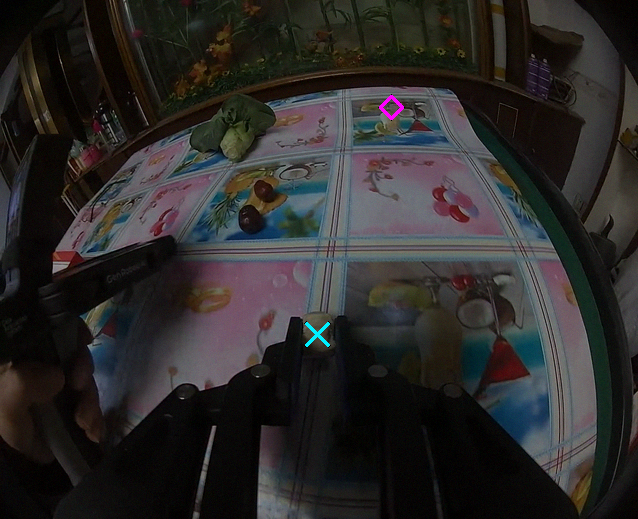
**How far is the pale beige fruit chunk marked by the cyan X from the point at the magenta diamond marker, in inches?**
~13.0 in

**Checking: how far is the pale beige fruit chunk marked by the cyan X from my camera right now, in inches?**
~4.3 in

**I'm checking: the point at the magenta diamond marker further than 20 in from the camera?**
No

